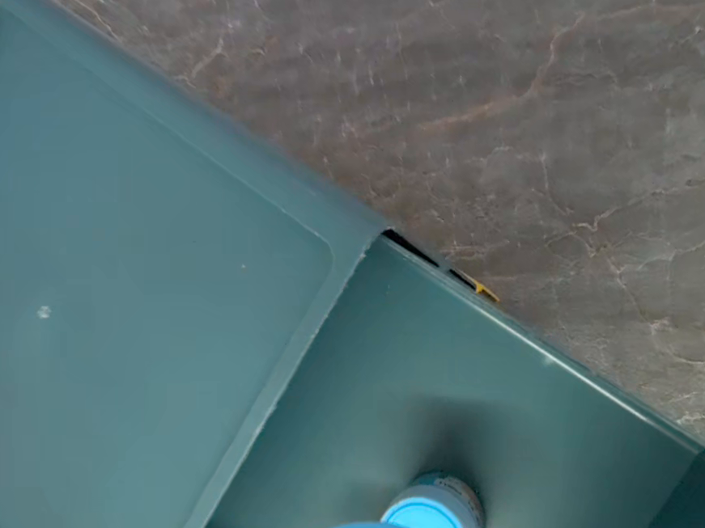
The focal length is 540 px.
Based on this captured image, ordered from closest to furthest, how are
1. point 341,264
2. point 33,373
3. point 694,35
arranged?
1. point 341,264
2. point 33,373
3. point 694,35

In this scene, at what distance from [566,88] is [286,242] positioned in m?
0.272

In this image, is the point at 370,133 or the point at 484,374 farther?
the point at 370,133

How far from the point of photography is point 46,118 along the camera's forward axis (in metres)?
0.214

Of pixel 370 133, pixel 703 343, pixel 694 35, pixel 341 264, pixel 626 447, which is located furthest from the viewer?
pixel 370 133

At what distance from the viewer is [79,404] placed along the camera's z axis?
0.191m

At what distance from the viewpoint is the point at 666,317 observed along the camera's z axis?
318 mm

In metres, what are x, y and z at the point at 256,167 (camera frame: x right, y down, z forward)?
(-0.030, -0.027, 0.173)

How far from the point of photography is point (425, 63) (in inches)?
15.91

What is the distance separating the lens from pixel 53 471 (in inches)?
7.59

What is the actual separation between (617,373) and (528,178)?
128mm

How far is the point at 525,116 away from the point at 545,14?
0.065 m

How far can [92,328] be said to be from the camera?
0.634 ft

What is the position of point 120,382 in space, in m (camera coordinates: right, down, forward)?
(-0.080, 0.038, 0.185)

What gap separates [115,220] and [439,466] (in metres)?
0.147

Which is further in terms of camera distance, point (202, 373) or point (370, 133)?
point (370, 133)

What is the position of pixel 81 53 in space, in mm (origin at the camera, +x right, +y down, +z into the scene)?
(-102, -73, 212)

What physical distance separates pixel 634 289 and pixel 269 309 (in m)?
0.253

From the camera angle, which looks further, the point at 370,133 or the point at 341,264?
the point at 370,133

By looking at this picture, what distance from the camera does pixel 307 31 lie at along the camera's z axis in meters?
0.449

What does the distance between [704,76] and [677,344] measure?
0.149 meters

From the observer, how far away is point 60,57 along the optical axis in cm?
21.5

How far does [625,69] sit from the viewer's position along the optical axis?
35.0 cm
